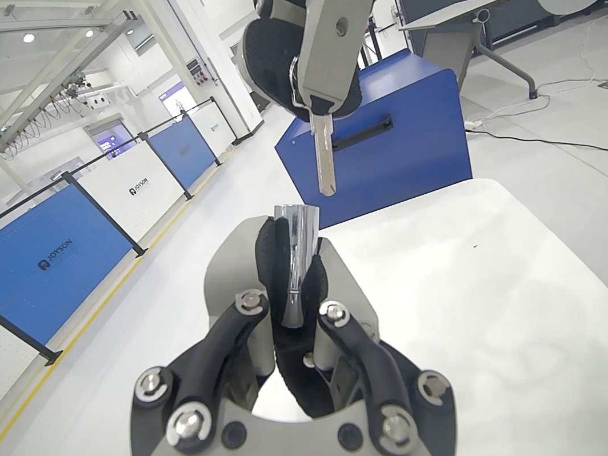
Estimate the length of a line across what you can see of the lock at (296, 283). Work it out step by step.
Actual size ~ 4.9 cm
Opposite edges: (296, 204), (296, 328)
Size in the image = 328 - 204 = 124 px
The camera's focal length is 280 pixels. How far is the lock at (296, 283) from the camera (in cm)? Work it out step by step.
Depth = focal length * actual size / size in the image = 280 * 4.9 / 124 = 11.1 cm
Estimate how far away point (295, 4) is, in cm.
12.5
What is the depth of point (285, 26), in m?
0.12
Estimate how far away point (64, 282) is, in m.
2.63
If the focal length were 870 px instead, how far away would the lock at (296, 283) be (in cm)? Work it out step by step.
Depth = focal length * actual size / size in the image = 870 * 4.9 / 124 = 34.4 cm
